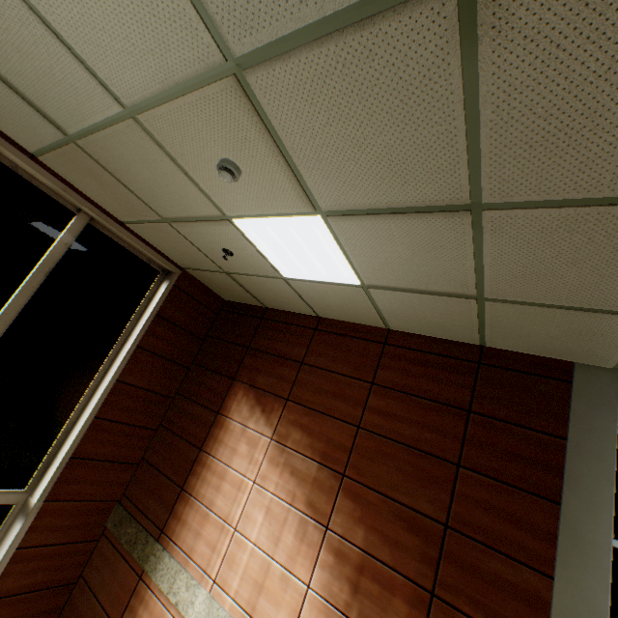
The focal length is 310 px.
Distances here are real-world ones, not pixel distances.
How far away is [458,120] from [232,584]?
4.35 meters

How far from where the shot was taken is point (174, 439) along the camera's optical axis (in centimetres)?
446

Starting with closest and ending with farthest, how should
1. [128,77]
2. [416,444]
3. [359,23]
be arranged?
[359,23]
[128,77]
[416,444]

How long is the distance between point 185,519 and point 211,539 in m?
0.48

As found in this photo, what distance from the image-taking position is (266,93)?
154cm

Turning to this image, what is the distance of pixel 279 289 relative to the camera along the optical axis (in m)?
3.93

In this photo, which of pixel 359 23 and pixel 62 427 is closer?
pixel 359 23

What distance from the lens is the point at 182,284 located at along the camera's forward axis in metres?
4.73

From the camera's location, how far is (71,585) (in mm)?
4012

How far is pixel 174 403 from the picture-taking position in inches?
189

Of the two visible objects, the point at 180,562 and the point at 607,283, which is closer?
the point at 607,283

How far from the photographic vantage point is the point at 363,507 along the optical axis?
300 cm

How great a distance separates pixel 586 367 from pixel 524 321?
848 millimetres

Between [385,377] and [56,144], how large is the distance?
12.9 ft

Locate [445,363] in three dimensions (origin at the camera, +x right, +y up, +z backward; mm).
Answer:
(1454, -580, -3287)

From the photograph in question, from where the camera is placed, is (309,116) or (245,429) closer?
(309,116)

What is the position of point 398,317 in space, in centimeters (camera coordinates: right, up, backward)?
(96, -9, -333)

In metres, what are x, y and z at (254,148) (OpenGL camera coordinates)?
(-0.34, 0.99, -1.90)

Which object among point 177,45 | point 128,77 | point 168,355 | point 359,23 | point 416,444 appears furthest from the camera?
point 168,355

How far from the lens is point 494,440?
2.79 metres

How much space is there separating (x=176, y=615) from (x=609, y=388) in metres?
4.77

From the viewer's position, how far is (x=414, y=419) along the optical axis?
316 centimetres

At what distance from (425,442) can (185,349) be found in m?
3.70
